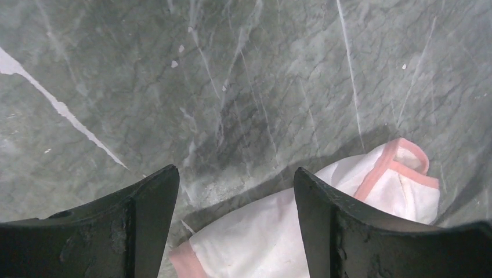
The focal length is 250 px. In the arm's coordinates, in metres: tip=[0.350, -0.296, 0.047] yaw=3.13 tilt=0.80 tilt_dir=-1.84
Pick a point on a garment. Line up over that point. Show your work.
Garment: pixel (248, 246)
Spot straight below the gripper: (226, 159)
Error right in the image ≈ 0.014 m
Error up in the image ≈ -0.061 m
Image right, in the arm's axes = (cos(yaw), sin(yaw)) = (cos(3.13), sin(3.13)) = (-1.000, 0.012)
Image up, in the arm's axes = (-sin(yaw), cos(yaw)) = (-0.012, -1.000)
Move = error right * image right + error up * image up = 0.014 * (-1.000, 0.012) + (-0.061) * (-0.012, -1.000) = (-0.013, 0.061) m
Goal = tip + move = (0.350, -0.296) + (-0.013, 0.061) = (0.337, -0.235) m
Length of the move = sqrt((-0.013)^2 + 0.061^2) = 0.062 m
Lined up already (within 0.02 m)? 0.062 >= 0.02, so no
